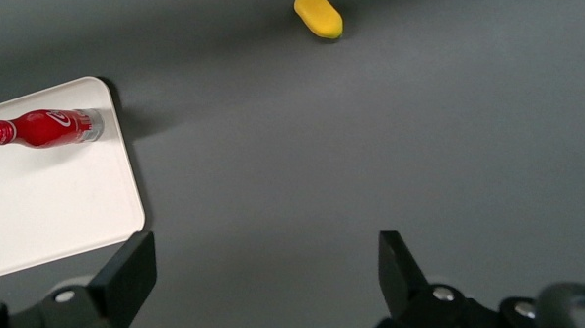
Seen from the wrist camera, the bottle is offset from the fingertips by 30.5 cm to the left.
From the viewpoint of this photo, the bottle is 47.8 cm away.
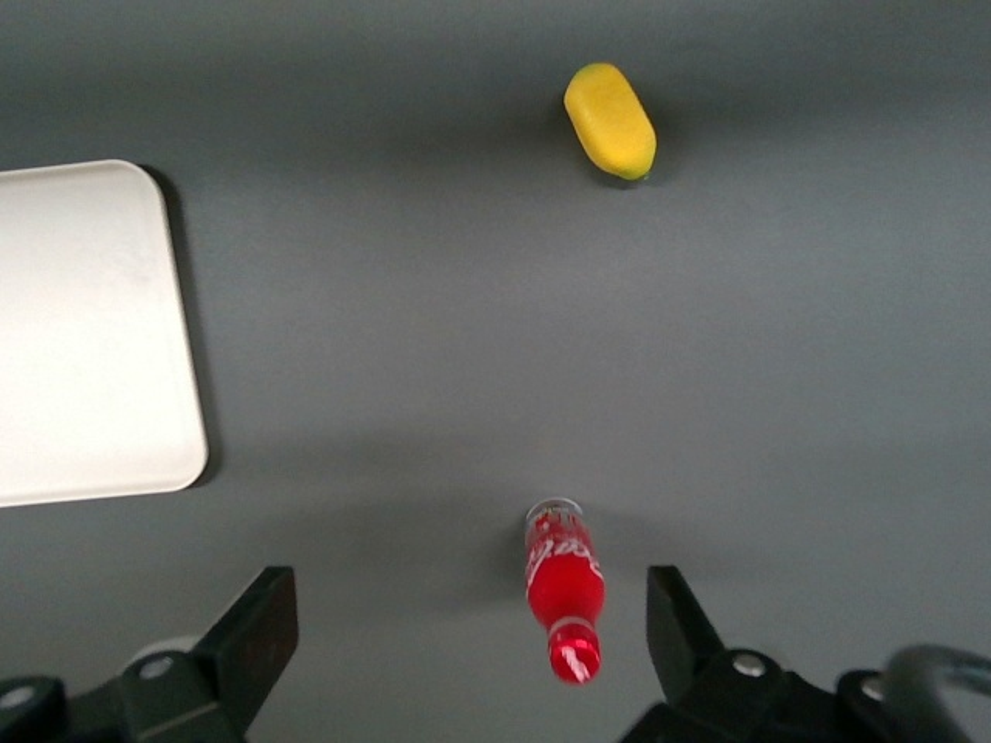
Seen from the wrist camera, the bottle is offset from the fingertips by 4.7 cm to the right.
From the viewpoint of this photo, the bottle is 36.2 cm away.
